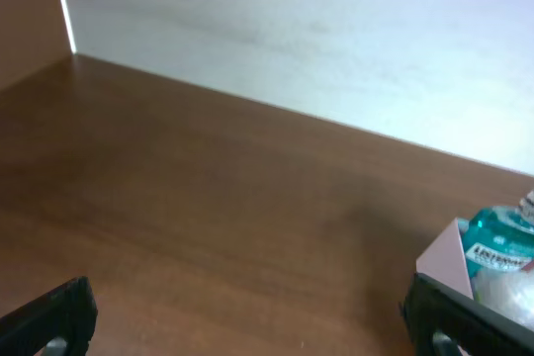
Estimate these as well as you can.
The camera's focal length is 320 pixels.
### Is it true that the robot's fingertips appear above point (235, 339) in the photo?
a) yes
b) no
a

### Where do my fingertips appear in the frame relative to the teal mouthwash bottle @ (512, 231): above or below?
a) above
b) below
b

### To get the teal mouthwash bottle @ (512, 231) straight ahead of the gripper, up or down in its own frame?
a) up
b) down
b

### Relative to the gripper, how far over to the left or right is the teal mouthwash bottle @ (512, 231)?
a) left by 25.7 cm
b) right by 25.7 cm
b

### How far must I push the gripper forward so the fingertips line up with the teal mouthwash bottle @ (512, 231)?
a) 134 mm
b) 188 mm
b

